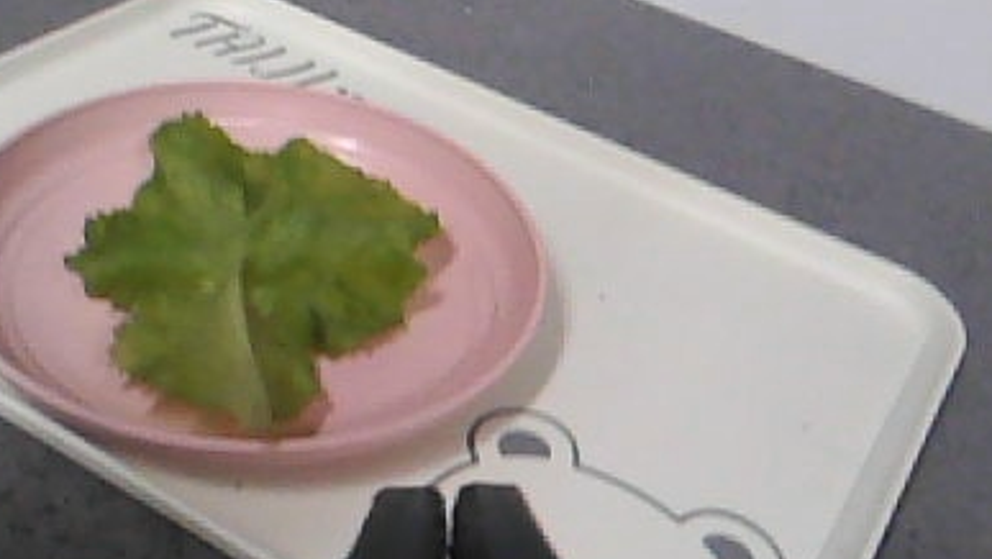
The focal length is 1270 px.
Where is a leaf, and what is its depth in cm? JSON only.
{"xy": [252, 265], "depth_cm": 41.7}
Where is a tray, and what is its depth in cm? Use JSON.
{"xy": [713, 416], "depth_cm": 43.4}
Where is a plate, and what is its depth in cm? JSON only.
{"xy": [11, 232], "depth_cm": 43.2}
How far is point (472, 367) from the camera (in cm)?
41.0
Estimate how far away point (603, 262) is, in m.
0.493
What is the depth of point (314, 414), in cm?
38.8
